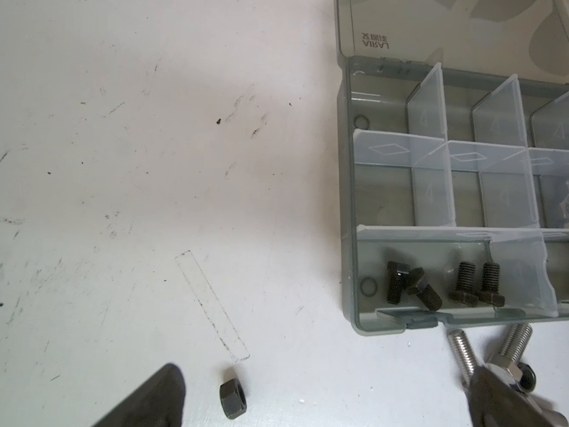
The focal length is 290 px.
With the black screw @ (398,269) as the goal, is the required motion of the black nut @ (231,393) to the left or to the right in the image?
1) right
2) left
1)
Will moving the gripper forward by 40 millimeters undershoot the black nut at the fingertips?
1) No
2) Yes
2)
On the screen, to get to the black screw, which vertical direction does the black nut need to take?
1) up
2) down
1)
